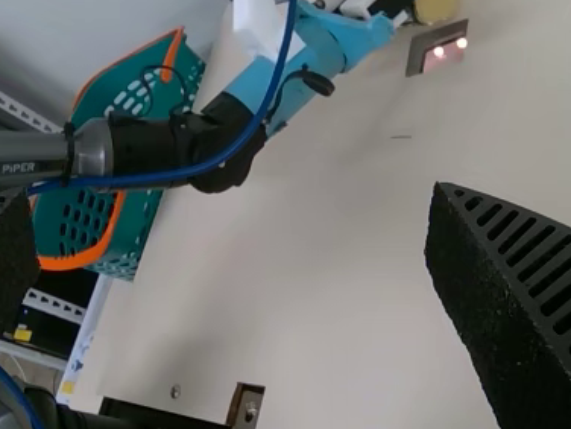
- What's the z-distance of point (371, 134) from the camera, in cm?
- ~59.2 cm
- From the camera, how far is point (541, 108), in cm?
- ~47.7 cm
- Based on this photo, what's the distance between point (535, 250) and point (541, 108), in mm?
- ~428 mm
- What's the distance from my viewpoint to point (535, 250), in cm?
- ~9.2 cm
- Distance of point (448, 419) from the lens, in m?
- ~0.421 m
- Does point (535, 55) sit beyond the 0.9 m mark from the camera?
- no
